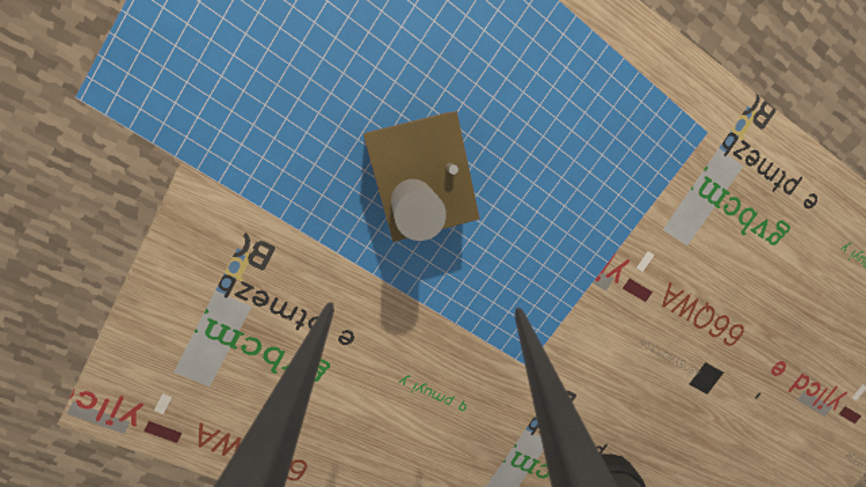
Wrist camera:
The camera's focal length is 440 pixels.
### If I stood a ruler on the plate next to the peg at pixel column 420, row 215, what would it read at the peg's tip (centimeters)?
5.3

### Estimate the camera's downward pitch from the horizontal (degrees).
73

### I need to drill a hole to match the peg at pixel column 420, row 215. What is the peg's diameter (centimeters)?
3.0

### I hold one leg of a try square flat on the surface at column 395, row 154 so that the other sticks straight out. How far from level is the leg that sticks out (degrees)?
90

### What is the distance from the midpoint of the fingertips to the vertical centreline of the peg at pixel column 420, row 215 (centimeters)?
1.4

